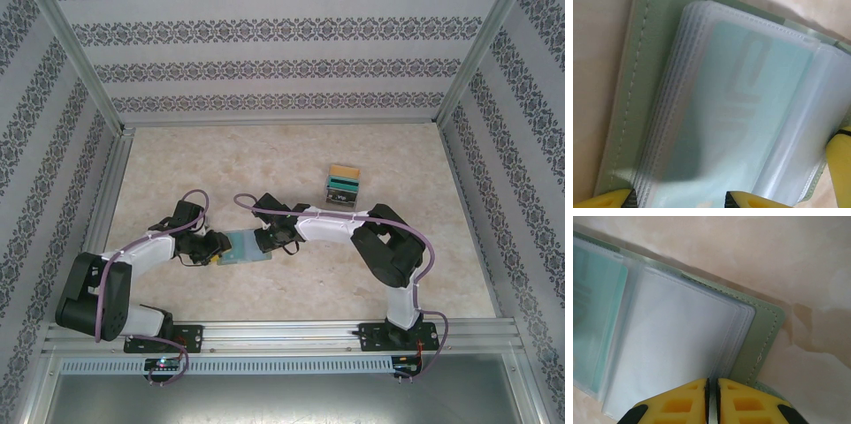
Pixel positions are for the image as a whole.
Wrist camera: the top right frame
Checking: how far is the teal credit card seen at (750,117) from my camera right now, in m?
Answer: Looks like 0.11 m.
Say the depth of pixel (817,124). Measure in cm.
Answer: The depth is 15 cm.
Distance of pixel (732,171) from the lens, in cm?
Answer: Around 11 cm.
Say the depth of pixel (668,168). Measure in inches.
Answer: Approximately 3 in.
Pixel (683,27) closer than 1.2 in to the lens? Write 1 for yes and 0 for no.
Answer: 0
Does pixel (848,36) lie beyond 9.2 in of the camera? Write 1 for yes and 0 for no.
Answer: 0
